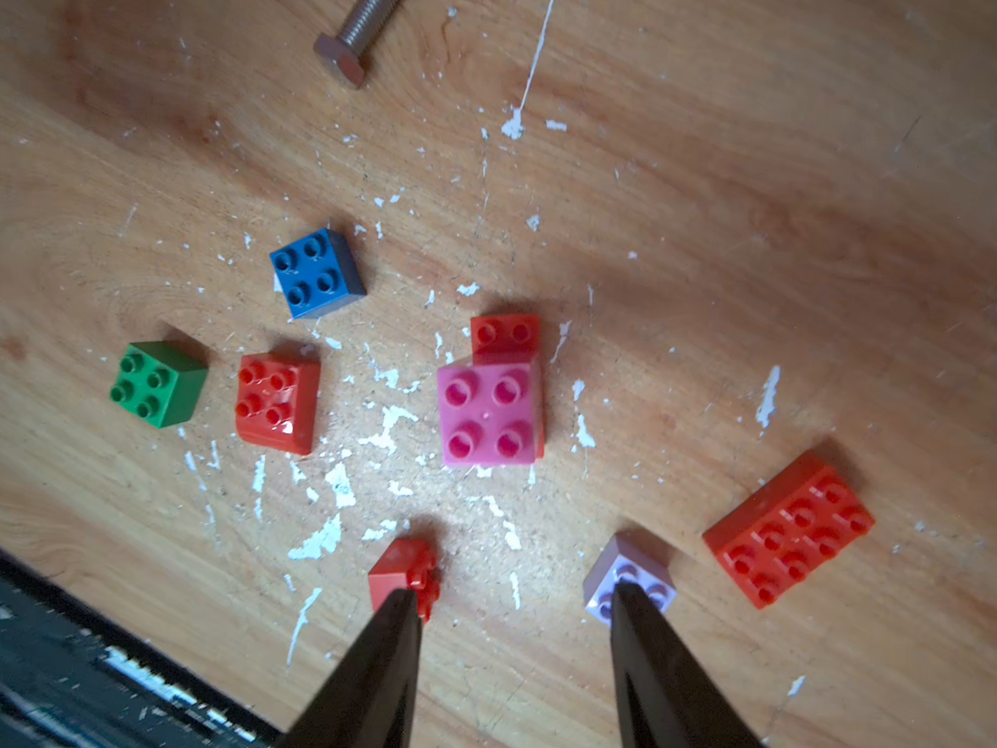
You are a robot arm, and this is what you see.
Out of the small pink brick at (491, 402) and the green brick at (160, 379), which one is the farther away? The green brick
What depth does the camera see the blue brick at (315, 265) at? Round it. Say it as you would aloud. Eight inches
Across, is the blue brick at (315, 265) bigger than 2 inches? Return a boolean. False
